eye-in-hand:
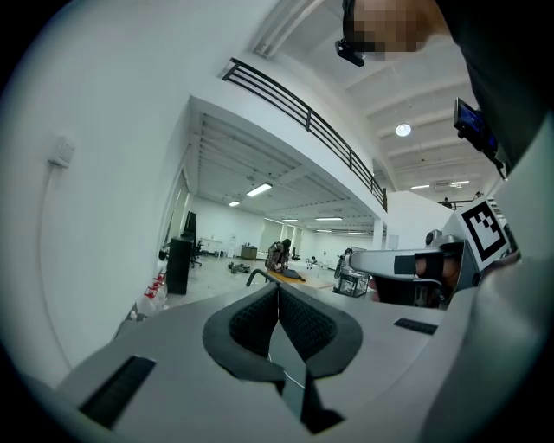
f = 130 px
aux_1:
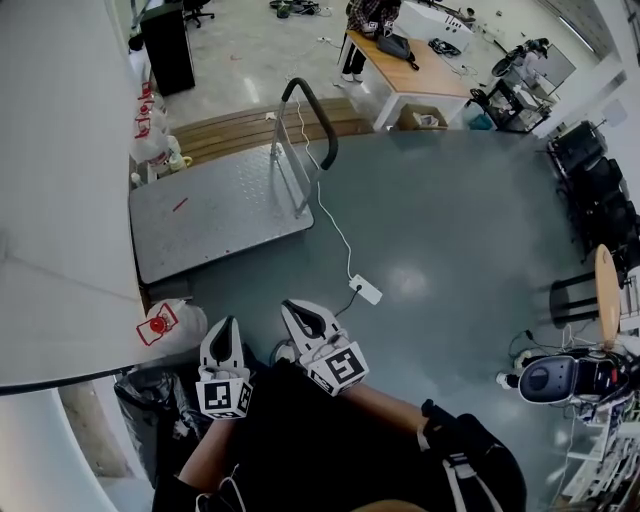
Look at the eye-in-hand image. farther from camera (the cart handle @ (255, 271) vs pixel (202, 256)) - Pixel (202, 256).
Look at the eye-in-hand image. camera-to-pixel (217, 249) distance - 5.72 m.
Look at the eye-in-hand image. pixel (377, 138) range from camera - 4.05 m.
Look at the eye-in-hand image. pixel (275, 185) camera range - 3.55 m.
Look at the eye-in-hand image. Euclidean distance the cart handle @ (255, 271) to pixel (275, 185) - 2.84 m.
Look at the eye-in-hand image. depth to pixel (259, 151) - 2.19 m.
